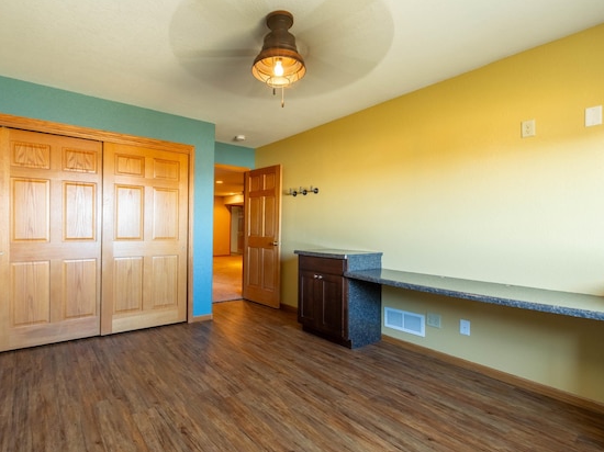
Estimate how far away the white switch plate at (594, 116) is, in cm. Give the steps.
Endpoints: (594, 106), (594, 126)
True size ≈ 13.3 cm
Apparent size = 126 - 106 = 20 px
Focal length ≈ 320 px
Depth = focal length * true size / apparent size = 320 * 13.3 / 20 = 212.8 cm
